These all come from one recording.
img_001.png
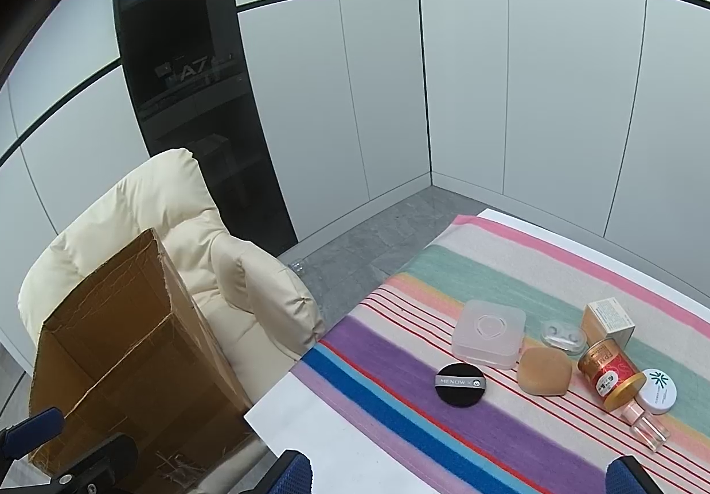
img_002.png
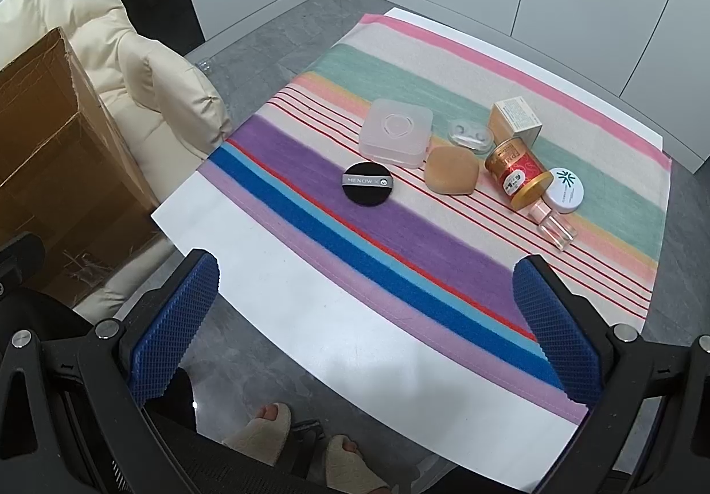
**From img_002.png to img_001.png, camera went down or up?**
up

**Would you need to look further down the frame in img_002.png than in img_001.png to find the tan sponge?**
no

